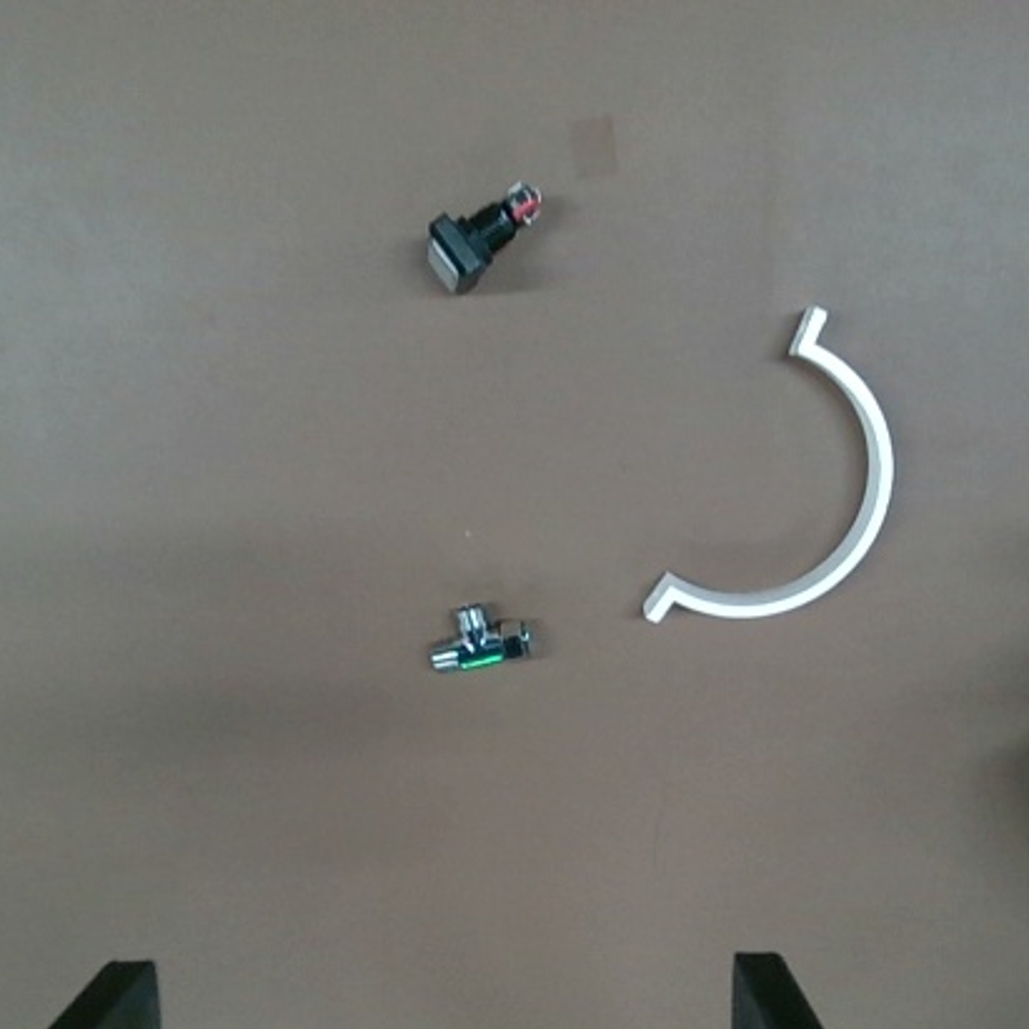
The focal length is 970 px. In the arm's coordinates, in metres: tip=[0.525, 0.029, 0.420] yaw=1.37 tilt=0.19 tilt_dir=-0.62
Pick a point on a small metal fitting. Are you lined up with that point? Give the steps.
Small metal fitting: at (481, 644)
Going straight down, the gripper lands at: (552, 527)
Offset right in the picture ≈ -0.043 m
Offset up in the picture ≈ -0.067 m
Picture right, in the arm's axes = (cos(yaw), sin(yaw)) = (cos(1.37), sin(1.37)) = (0.199, 0.980)
Picture up, in the arm's axes = (-sin(yaw), cos(yaw)) = (-0.980, 0.199)
Move = offset right × picture right + offset up × picture up = -0.043 × (0.199, 0.980) + (-0.067) × (-0.980, 0.199) = (0.057, -0.055) m
Target = tip + move = (0.525, 0.029) + (0.057, -0.055) = (0.582, -0.026) m
Length of the move = √(0.057² + (-0.055)²) = 0.079 m
Lined up (within 0.02 m)? 0.079 ≥ 0.02, so no
